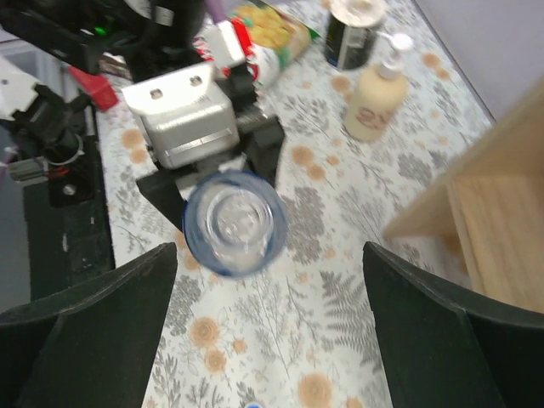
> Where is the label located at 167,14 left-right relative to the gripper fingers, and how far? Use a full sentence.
Compared with the fingertips, the label located at 167,14 sits off to the side by 6.1cm left.
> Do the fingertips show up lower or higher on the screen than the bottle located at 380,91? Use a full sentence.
In the picture, the fingertips appear lower than the bottle located at 380,91.
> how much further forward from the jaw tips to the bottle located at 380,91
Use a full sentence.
Measured along the approach axis, the fingertips are short of the bottle located at 380,91 by 36.8cm.
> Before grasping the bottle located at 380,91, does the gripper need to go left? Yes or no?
No
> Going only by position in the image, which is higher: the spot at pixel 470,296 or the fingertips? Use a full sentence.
The fingertips are higher in the image.
